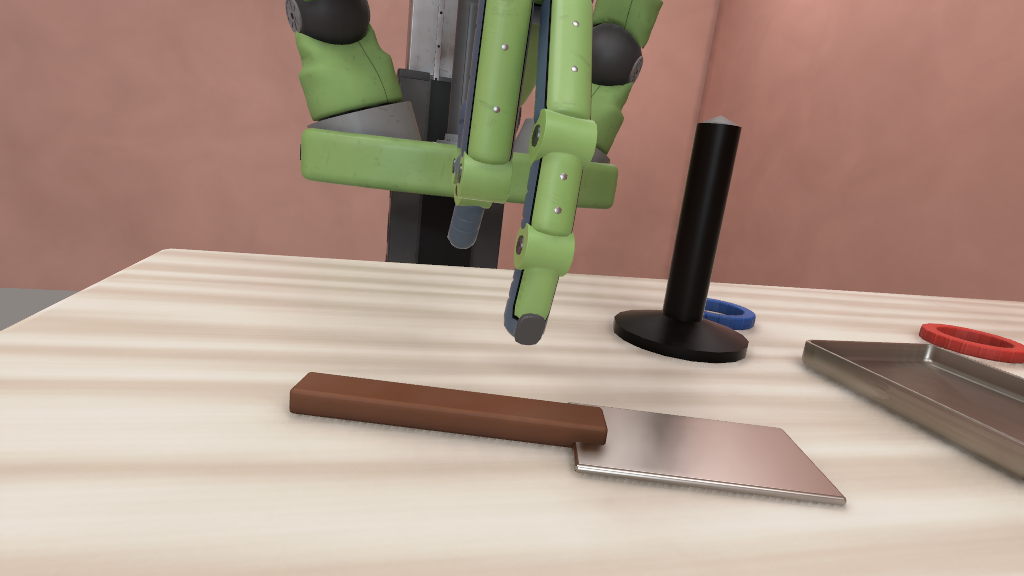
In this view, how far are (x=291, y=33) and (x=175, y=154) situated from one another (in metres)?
0.838

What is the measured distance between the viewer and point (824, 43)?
238.6cm

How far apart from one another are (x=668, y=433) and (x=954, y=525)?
11.2 centimetres

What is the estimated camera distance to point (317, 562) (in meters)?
0.157

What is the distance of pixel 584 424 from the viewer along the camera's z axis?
0.235 m

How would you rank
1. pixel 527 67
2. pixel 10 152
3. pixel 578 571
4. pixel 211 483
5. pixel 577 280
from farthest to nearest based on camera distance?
1. pixel 10 152
2. pixel 577 280
3. pixel 527 67
4. pixel 211 483
5. pixel 578 571

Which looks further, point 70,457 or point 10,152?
point 10,152

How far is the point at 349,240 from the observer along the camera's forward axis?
3008 millimetres

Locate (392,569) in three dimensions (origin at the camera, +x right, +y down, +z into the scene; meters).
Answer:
(-0.035, 0.082, 0.158)

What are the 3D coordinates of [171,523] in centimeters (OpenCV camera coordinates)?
(-10.4, 7.2, 16.6)

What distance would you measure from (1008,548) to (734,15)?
11.176 ft

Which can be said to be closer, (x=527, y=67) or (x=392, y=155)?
(x=527, y=67)

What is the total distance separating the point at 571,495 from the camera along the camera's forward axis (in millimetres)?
203

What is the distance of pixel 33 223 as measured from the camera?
2640mm

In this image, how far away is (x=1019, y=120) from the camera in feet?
5.394

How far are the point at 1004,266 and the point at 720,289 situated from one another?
5.396 ft

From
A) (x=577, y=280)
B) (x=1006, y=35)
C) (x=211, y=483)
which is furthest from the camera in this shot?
(x=1006, y=35)

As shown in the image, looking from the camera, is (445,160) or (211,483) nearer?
(211,483)

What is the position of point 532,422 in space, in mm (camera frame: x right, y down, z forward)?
(9, 58, 234)

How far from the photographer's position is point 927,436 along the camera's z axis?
0.292m

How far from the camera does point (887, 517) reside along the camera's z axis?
0.699 feet

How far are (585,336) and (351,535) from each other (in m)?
0.251

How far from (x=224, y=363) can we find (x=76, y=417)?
0.070m
